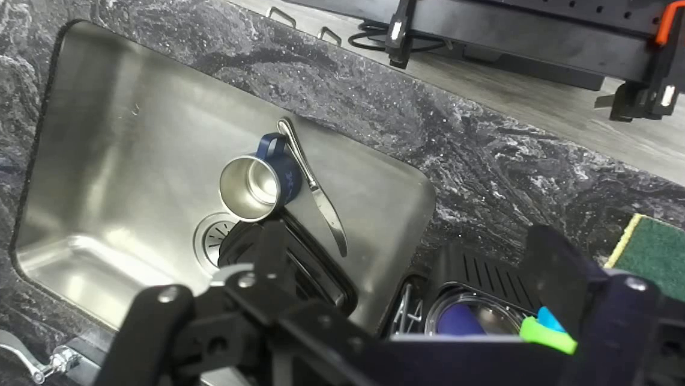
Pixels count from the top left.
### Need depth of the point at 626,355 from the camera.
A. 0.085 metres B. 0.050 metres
A

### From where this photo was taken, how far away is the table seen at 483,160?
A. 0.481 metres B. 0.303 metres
A

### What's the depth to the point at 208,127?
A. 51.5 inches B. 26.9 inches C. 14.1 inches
B

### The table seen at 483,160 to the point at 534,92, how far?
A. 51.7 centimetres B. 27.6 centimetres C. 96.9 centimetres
C

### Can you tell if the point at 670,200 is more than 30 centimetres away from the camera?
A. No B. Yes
B

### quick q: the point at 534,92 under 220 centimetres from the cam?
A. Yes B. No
A

